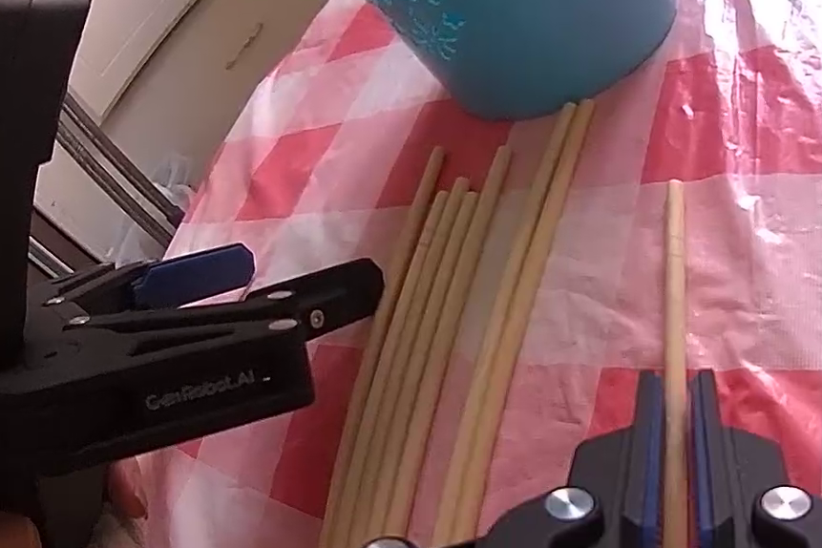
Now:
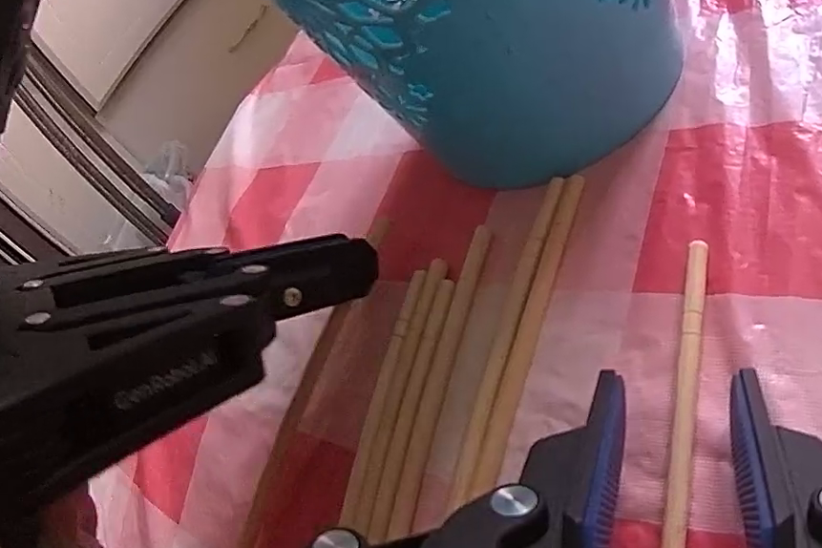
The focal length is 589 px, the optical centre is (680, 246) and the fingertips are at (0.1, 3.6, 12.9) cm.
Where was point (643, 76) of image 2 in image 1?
[643, 18]
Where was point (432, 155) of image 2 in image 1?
[453, 96]
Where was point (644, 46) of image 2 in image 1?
out of view
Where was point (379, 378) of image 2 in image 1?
[406, 280]
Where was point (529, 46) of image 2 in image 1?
out of view
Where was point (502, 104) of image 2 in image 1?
[523, 33]
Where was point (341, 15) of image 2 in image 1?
out of view
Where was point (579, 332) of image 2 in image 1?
[595, 219]
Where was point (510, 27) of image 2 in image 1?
out of view
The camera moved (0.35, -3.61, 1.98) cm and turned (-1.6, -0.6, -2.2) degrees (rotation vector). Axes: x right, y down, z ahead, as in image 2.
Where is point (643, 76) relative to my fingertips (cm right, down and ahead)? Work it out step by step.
Same point in image 1: (643, 18)
Lens distortion: too large to triangulate
Depth ~ 17.4 cm
Right of the camera ~ -1.1 cm
Down from the camera ~ -5.2 cm
From the fingertips = (right, down, depth) - fingertips = (-1.1, -5.2, 17.4) - (0.1, 3.6, 12.9) = (-1.2, -8.8, 4.5) cm
Between the fingers? no
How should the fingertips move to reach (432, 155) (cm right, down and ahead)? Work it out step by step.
Same point in image 1: (453, 96)
Lens distortion: too large to triangulate
Depth ~ 18.7 cm
Right of the camera ~ -8.4 cm
Down from the camera ~ -3.1 cm
From the fingertips = (right, down, depth) - fingertips = (-8.4, -3.1, 18.7) - (0.1, 3.6, 12.9) = (-8.5, -6.7, 5.8) cm
Between the fingers? no
